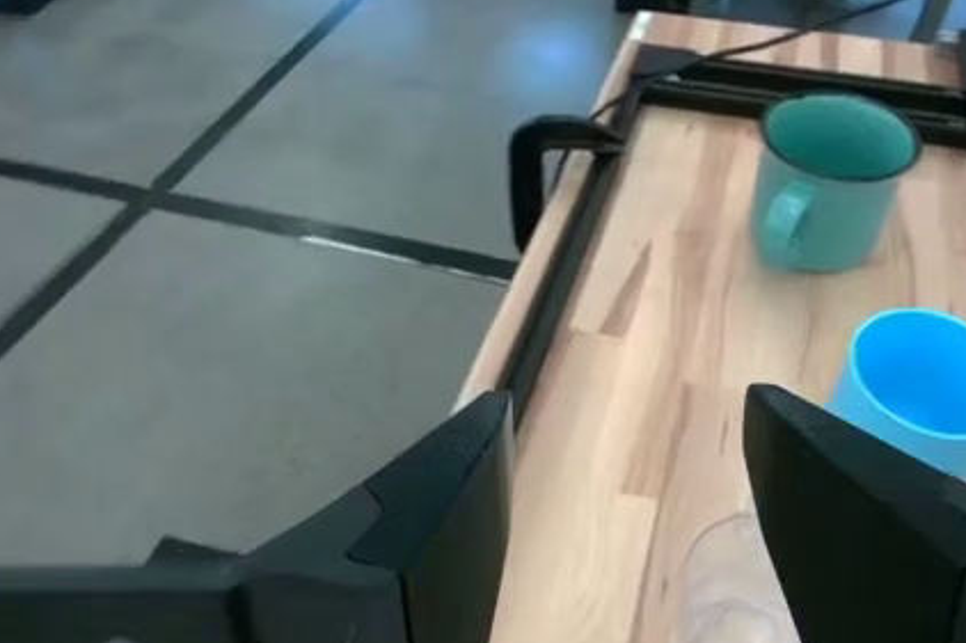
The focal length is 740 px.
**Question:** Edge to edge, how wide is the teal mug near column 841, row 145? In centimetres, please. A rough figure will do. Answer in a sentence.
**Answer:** In reality, the teal mug near column 841, row 145 is 9 centimetres wide.

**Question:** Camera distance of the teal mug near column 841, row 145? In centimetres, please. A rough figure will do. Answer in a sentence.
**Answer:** Along the camera's viewing axis, the teal mug near column 841, row 145 is 55 centimetres out.

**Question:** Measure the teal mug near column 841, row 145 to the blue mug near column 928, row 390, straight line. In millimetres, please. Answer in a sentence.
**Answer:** Taking depth into account, the teal mug near column 841, row 145 and the blue mug near column 928, row 390 are 203 millimetres apart.

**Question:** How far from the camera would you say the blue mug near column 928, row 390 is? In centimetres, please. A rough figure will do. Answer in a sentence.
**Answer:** In this image, the depth of the blue mug near column 928, row 390 is roughly 43 centimetres.

